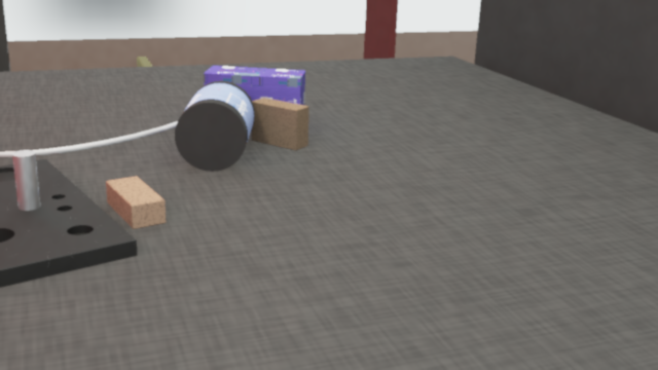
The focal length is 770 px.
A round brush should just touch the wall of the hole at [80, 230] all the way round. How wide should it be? ~2 cm
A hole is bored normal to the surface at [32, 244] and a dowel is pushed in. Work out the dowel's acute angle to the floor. ~90 deg
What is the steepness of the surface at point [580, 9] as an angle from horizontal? ~90 deg
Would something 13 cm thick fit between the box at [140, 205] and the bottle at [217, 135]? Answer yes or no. No
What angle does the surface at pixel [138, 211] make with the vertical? ~0 deg
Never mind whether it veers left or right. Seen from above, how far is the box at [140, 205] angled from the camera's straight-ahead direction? ~33 deg
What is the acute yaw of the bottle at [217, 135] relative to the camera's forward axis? ~1 deg
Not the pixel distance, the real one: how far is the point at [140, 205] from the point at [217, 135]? ~15 cm
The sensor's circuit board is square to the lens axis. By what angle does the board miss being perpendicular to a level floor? ~20 deg
